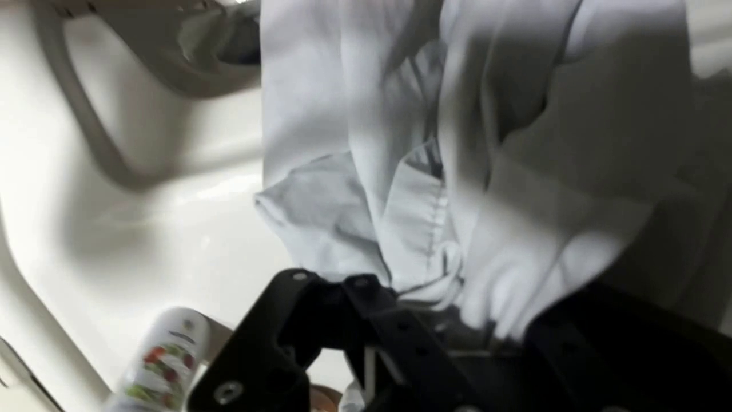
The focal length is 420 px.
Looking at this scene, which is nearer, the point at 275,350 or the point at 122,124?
the point at 275,350

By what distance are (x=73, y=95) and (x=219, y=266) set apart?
15.4cm

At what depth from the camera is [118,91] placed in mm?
293

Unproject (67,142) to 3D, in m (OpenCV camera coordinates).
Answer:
(-0.202, -0.044, 0.281)

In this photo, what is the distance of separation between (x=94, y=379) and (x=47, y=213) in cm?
13.0

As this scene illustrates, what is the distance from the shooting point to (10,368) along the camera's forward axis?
30.4 cm

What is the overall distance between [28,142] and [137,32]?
106 millimetres

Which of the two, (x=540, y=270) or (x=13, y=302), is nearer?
(x=540, y=270)

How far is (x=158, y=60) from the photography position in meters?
0.305

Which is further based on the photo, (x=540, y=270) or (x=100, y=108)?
(x=100, y=108)

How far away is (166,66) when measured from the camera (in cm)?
30.5

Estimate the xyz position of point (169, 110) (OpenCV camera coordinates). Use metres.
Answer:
(-0.137, -0.067, 0.288)

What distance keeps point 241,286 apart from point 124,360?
0.112 m

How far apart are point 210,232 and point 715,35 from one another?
324mm

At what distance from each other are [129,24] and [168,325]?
21.6 cm

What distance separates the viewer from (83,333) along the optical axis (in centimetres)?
29.9

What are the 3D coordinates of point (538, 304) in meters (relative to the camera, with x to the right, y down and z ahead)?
(0.042, 0.024, 0.105)

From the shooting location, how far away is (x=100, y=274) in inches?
10.99

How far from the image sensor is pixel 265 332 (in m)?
0.099

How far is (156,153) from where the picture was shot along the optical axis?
0.939ft

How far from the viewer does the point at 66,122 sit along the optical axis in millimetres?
281
